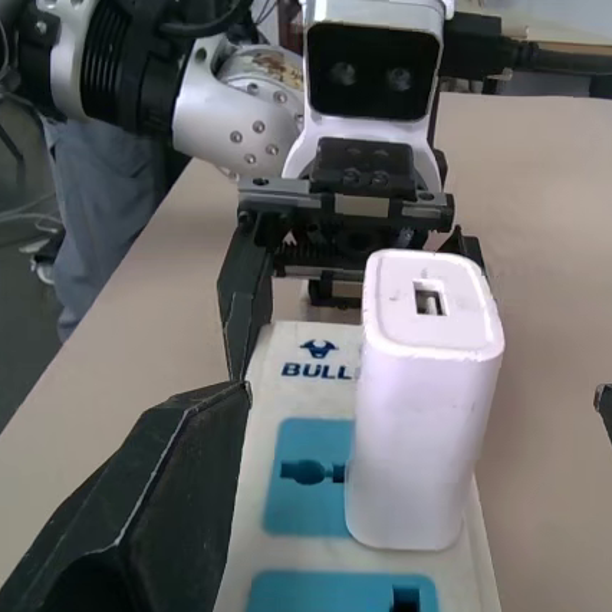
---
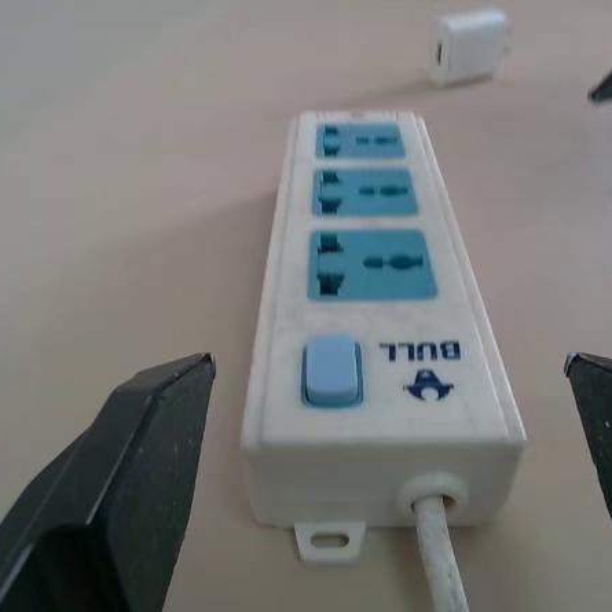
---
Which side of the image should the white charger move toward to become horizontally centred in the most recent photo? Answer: left
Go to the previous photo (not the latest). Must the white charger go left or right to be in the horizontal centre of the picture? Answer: left
